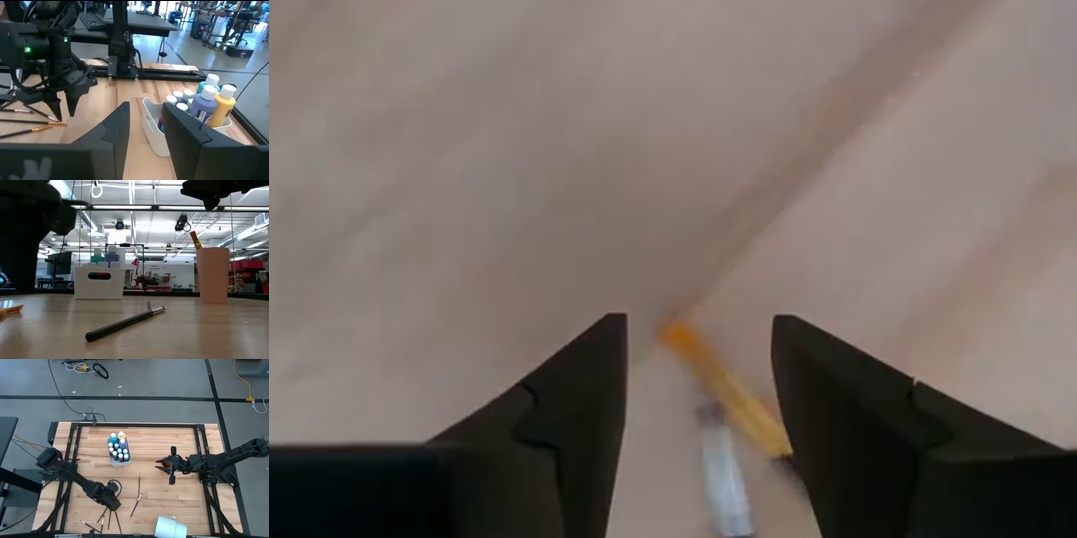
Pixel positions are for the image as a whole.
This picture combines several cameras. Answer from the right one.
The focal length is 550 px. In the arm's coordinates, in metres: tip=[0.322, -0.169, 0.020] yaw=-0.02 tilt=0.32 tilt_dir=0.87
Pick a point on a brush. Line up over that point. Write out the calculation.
Brush: at (720, 418)
Going straight down, the gripper lands at: (673, 316)
Offset right in the picture ≈ 0.013 m
Offset up in the picture ≈ -0.028 m
Picture right, in the arm's axes = (cos(yaw), sin(yaw)) = (cos(-0.02), sin(-0.02)) = (1.000, -0.020)
Picture up, in the arm's axes = (-sin(yaw), cos(yaw)) = (0.020, 1.000)
Move = offset right × picture right + offset up × picture up = 0.013 × (1.000, -0.020) + (-0.028) × (0.020, 1.000) = (0.012, -0.028) m
New position = tip + move = (0.322, -0.169) + (0.012, -0.028) = (0.334, -0.197) m
Distance to move = √(0.012² + (-0.028)²) = 0.030 m
Lined up before moving (within 0.02 m)? 0.030 ≥ 0.02, so no
